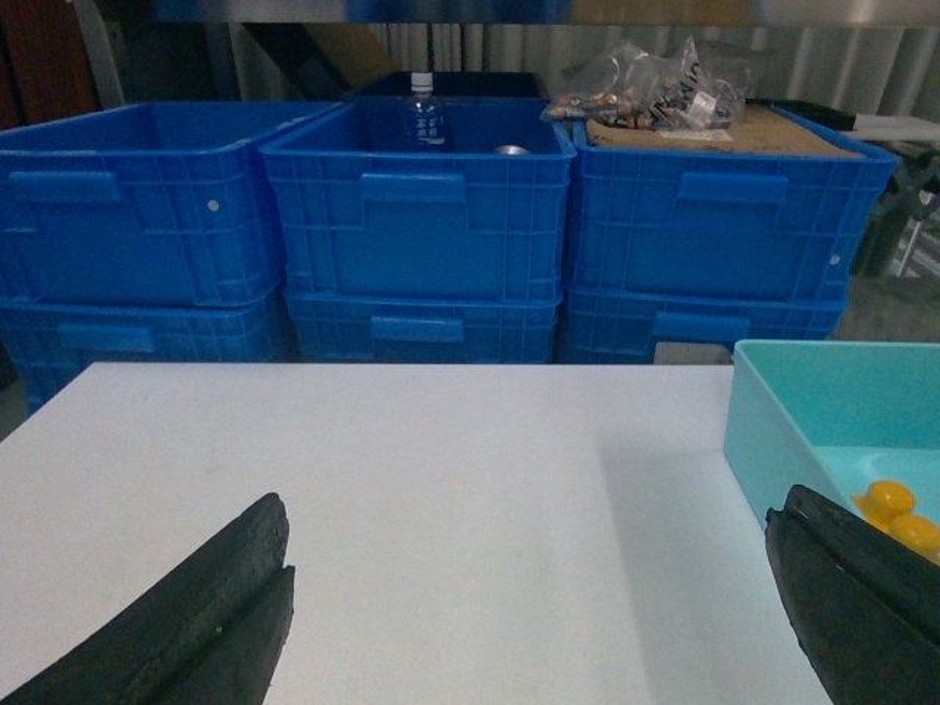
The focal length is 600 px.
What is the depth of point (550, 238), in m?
0.62
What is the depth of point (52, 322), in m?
0.64
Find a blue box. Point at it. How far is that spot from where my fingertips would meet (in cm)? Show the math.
Where the fingertips would meet: pixel (537, 501), depth ≈ 10.0 cm
Blue box: pixel (384, 219), depth ≈ 61.0 cm
Ahead = object depth - fingertip depth = 61.0 - 10.0 = 51.0 cm
Right of the fingertips ≈ -11.3 cm
Down from the fingertips ≈ -17.4 cm
Total distance = sqrt(ahead^2 + right^2 + down^2) = sqrt(51.0^2 + (-11.3)^2 + (-17.4)^2) = 55.1 cm
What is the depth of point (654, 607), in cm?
37.3
